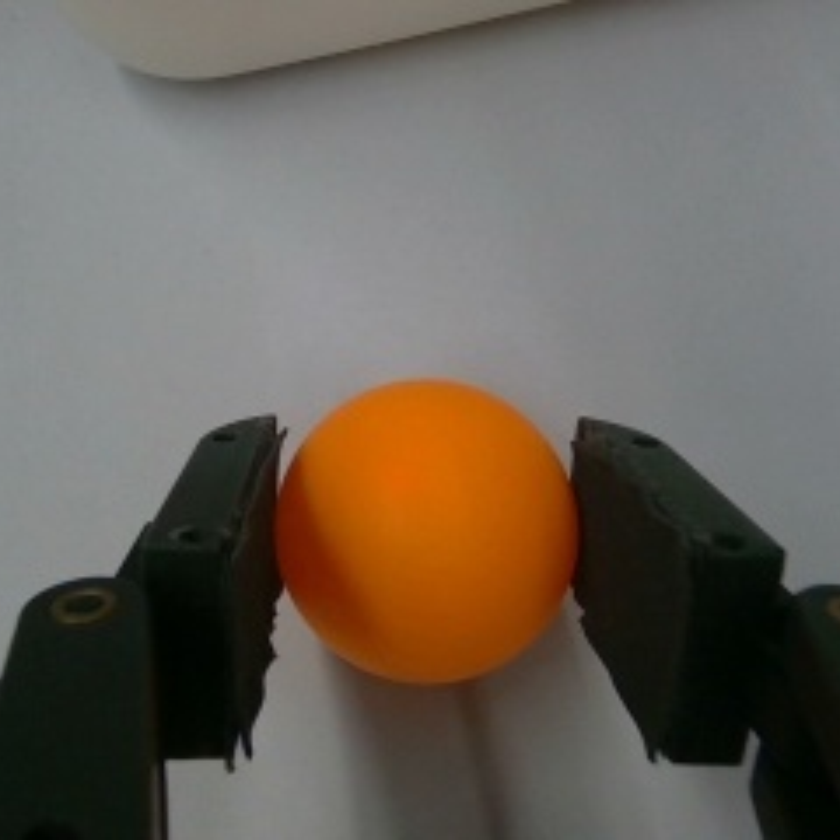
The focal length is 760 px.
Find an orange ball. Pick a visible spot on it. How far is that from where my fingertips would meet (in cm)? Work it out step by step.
Where the fingertips would meet: pixel (408, 464), depth ~ 11.2 cm
Orange ball: pixel (425, 498), depth ~ 7.9 cm
Ahead = object depth - fingertip depth = 7.9 - 11.2 = -3.3 cm
Right of the fingertips ~ -0.1 cm
Down from the fingertips ~ 0.2 cm
Total distance = sqrt(ahead**2 + right**2 + down**2) = sqrt((-3.3)**2 + (-0.1)**2 + 0.2**2) = 3.3 cm
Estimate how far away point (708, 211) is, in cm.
14.1
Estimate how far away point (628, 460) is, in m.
0.084
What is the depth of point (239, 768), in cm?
11.4
